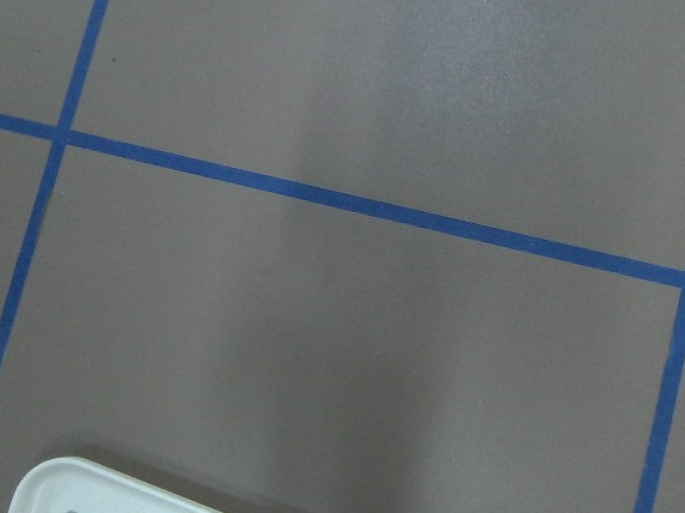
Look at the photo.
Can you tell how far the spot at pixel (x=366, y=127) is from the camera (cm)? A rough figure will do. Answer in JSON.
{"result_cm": 35}
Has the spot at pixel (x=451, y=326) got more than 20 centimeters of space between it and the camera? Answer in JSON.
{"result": true}
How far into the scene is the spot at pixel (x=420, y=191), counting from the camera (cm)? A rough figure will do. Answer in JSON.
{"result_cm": 34}
